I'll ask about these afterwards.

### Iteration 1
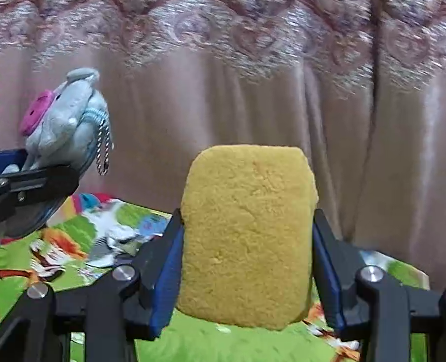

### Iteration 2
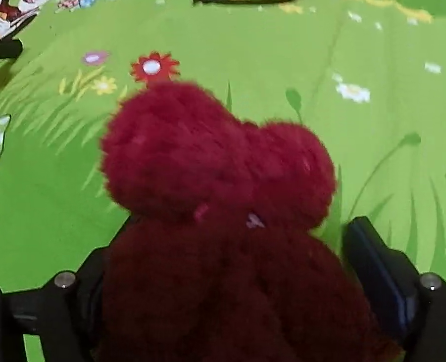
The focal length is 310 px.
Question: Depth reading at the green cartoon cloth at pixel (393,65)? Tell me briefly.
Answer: Approximately 170 mm.

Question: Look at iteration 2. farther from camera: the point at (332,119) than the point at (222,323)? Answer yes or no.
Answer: yes

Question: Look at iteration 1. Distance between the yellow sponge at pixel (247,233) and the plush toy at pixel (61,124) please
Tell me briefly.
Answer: It's about 112 mm.

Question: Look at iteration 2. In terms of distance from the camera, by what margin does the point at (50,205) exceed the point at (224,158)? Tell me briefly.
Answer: Around 44 mm, I think.

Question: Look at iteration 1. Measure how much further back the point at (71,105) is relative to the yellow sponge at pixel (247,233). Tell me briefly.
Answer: Around 51 mm, I think.

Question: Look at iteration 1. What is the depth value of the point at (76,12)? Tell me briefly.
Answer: About 662 mm from the camera.

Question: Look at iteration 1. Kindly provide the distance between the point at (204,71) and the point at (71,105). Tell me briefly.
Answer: They're about 577 mm apart.

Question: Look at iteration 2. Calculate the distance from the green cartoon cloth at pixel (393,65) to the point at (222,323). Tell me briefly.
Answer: That's roughly 187 mm.

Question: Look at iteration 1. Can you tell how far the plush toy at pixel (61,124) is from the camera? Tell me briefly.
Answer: About 143 mm.

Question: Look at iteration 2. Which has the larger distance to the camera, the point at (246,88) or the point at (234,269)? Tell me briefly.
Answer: The point at (246,88), I'd say.

